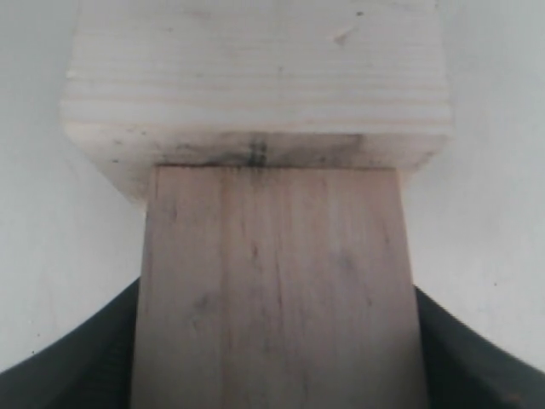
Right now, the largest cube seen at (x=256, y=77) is 2.6 inches from the gripper tips.
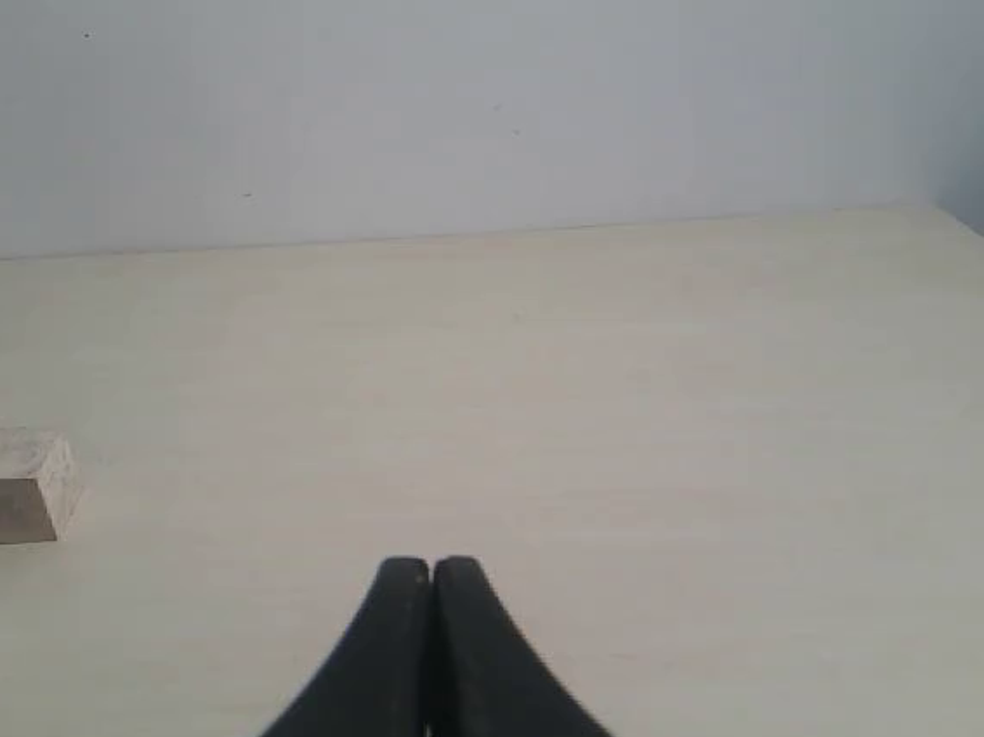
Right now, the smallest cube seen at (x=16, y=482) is 12.7 inches from the gripper tips.
